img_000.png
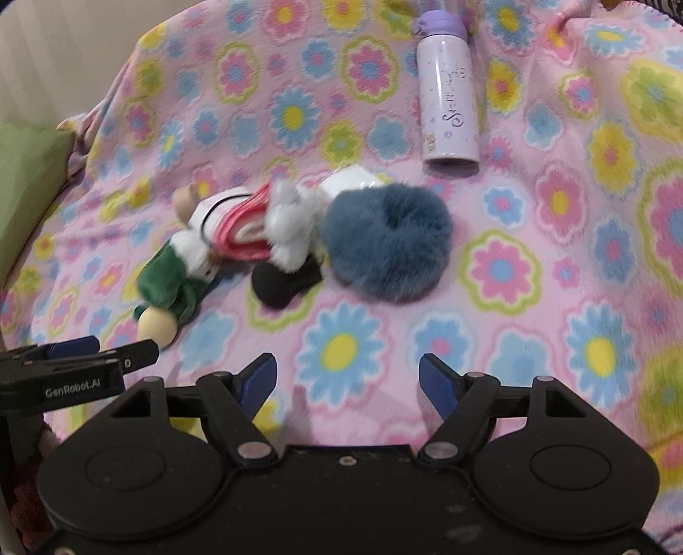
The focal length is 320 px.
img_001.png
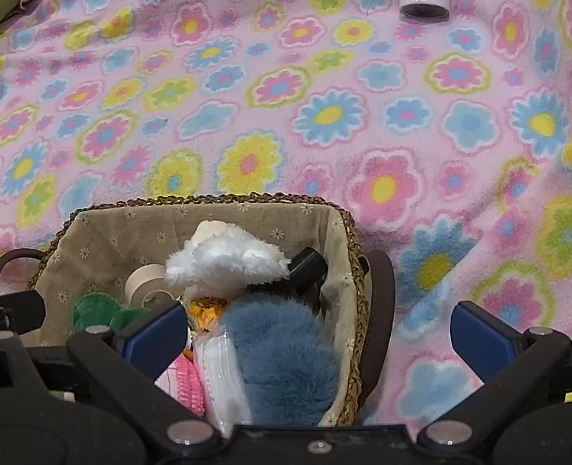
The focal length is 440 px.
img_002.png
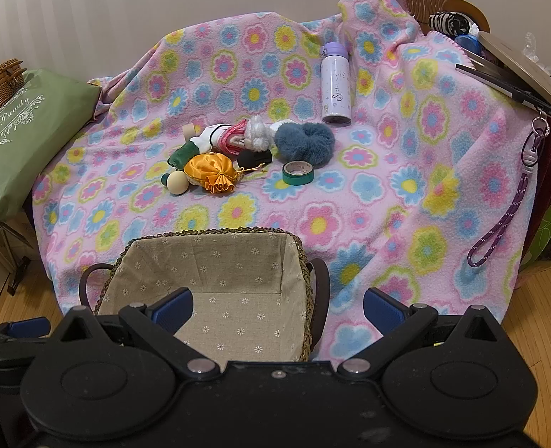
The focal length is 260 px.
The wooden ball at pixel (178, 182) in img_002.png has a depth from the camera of 40.6 cm.
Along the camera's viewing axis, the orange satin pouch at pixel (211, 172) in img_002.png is 37.6 cm out.
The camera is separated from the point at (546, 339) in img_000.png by 18.5 cm.
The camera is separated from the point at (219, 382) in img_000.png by 8.7 cm.
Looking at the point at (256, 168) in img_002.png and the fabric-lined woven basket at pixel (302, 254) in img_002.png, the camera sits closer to the fabric-lined woven basket at pixel (302, 254) in img_002.png.
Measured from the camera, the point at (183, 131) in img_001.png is 39.9 cm away.
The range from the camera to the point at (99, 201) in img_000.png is 39.6 cm.
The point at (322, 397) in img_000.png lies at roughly 20.1 cm from the camera.
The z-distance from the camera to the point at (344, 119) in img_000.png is 33.8 cm.
